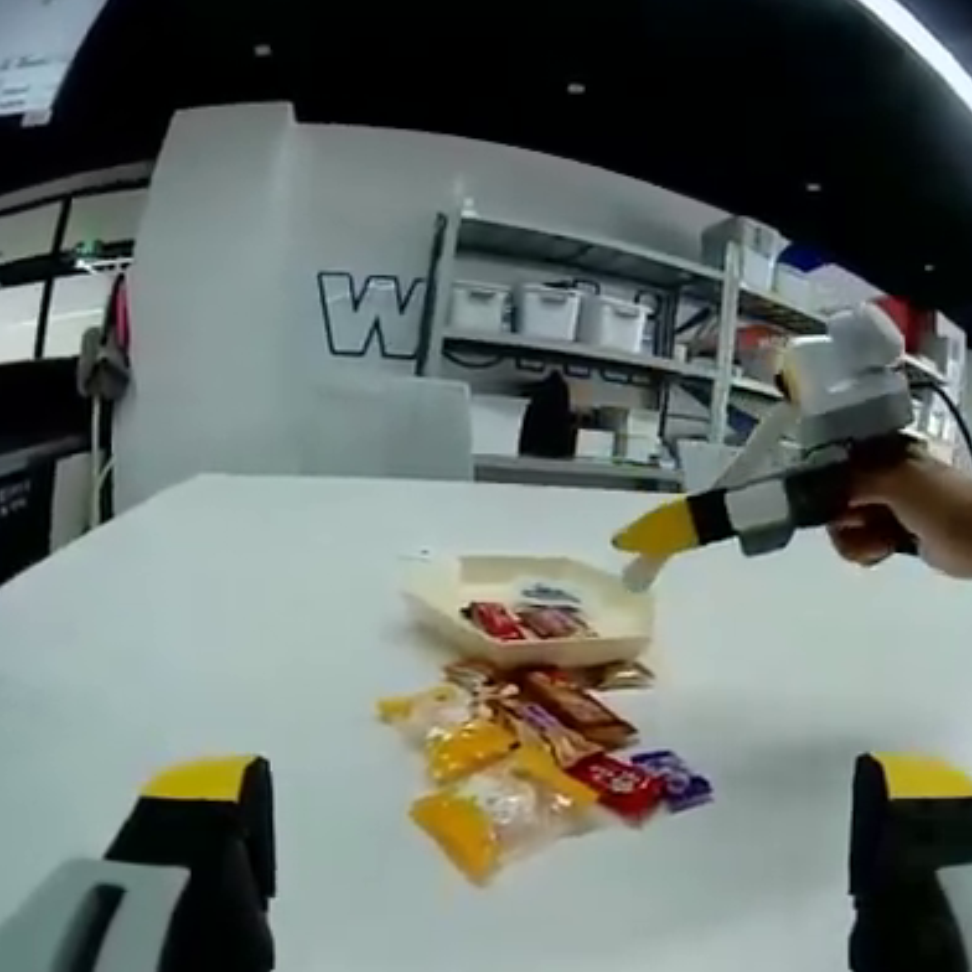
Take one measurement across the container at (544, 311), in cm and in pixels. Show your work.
Real size ~ 27.7 cm
Edges: (516, 309), (576, 316)
Apparent size = sqrt((576 - 516)**2 + (316 - 309)**2) = 60 px
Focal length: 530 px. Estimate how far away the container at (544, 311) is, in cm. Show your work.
Distance = focal length * real size / apparent size = 530 * 27.7 / 60 = 244.7 cm
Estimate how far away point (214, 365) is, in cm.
215.5
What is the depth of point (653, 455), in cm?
284.1
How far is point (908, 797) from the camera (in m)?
0.07
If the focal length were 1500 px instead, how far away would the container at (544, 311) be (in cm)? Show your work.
Distance = focal length * real size / apparent size = 1500 * 27.7 / 60 = 692.5 cm
